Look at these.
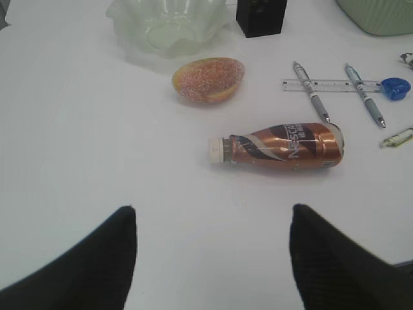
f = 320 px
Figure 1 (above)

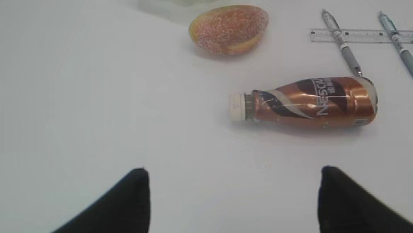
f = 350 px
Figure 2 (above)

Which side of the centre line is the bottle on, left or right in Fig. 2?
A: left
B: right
B
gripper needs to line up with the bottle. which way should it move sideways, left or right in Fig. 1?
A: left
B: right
B
